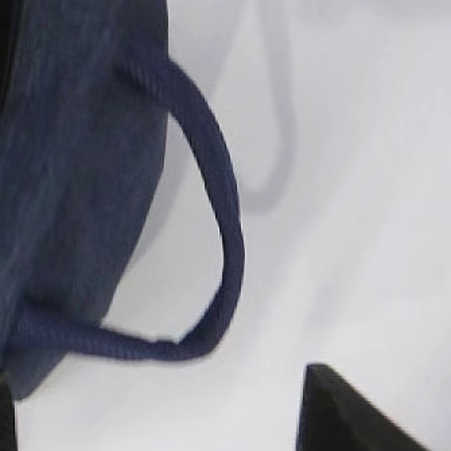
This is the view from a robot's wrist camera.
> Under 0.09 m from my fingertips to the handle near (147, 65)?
no
